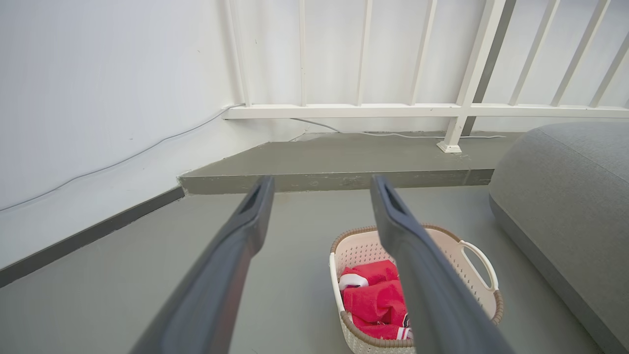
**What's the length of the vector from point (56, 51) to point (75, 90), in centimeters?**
8.5 centimeters

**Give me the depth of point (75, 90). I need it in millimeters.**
531 millimeters

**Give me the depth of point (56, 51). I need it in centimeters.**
48.0 centimeters

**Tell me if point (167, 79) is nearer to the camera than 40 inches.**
Yes

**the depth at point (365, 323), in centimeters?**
42.7 centimeters

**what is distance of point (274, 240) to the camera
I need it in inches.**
26.8 inches

